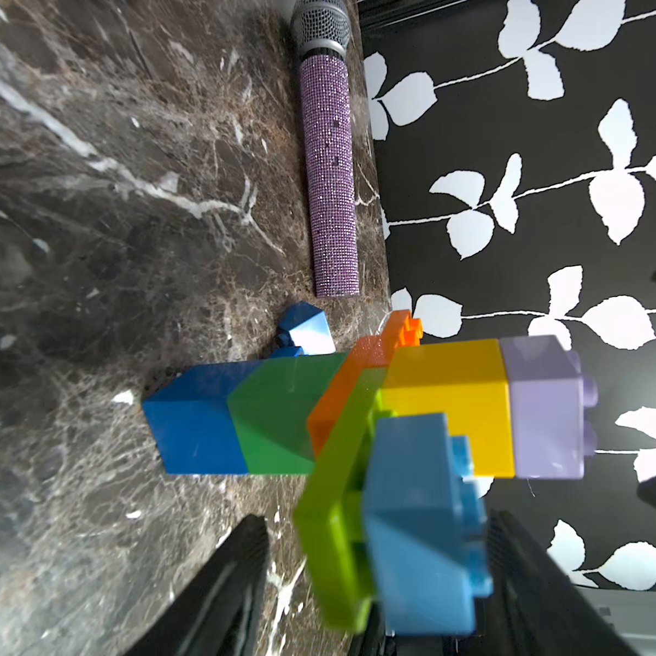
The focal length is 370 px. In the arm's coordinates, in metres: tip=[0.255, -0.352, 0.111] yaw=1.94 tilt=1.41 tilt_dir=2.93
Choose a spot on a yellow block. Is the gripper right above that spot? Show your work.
Yellow block: at (447, 397)
Going straight down, the gripper lands at: (85, 528)
Error right in the picture ~ 0.006 m
Error up in the picture ~ 0.032 m
Picture right, in the arm's axes = (cos(yaw), sin(yaw)) = (cos(1.94), sin(1.94)) = (-0.361, 0.933)
Picture up, in the arm's axes = (-sin(yaw), cos(yaw)) = (-0.933, -0.361)
Move = error right * picture right + error up * picture up = 0.006 * (-0.361, 0.933) + 0.032 * (-0.933, -0.361) = (-0.032, -0.006) m
New position = tip + move = (0.255, -0.352) + (-0.032, -0.006) = (0.223, -0.358) m
Length of the move = sqrt((-0.032)**2 + (-0.006)**2) = 0.033 m
Lined up (within 0.02 m)? 0.033 >= 0.02, so no
